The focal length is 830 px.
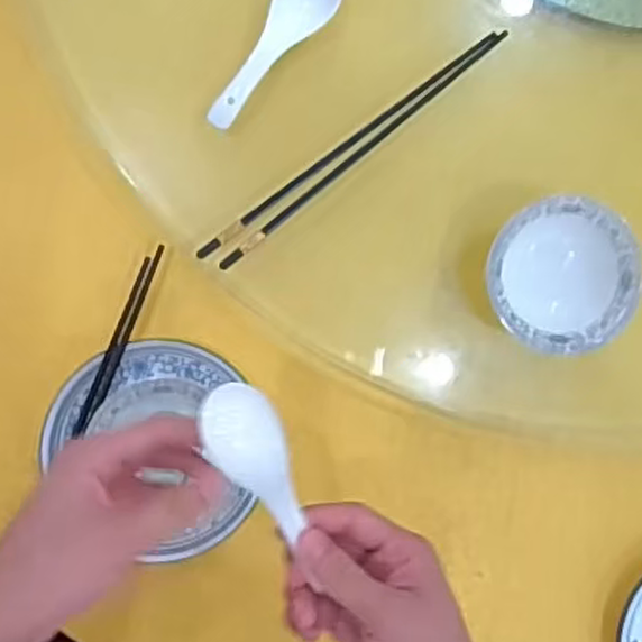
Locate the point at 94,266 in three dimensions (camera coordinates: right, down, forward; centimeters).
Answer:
(-17.0, -4.2, 62.1)

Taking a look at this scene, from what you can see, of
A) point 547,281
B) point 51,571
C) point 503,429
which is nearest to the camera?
point 51,571

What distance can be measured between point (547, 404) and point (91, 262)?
37.3 centimetres

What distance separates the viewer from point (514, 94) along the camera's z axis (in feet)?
2.031

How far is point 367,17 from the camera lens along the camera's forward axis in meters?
0.613

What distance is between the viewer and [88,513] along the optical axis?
41.5cm

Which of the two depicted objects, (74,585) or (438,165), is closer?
(74,585)

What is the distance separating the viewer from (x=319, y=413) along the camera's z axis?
0.641 m

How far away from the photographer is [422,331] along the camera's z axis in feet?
2.108

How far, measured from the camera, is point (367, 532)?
0.472 m

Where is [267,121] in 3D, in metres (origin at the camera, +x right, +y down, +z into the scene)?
(-0.040, -0.151, 0.616)

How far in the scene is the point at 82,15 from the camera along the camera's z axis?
23.41 inches

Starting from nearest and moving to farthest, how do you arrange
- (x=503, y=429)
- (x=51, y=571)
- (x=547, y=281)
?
(x=51, y=571) → (x=547, y=281) → (x=503, y=429)

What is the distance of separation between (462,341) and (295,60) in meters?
0.252

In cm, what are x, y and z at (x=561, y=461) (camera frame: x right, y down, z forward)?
(19.3, 11.2, 67.3)

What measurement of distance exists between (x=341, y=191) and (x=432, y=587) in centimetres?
29.2

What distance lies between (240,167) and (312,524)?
27.7 centimetres

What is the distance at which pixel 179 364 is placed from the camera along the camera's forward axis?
0.619 meters

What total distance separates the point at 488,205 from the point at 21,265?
0.361 metres

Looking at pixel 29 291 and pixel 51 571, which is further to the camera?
pixel 29 291

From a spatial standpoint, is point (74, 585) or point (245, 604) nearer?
point (74, 585)

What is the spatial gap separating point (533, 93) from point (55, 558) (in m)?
0.463

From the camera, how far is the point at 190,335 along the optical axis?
0.624 metres
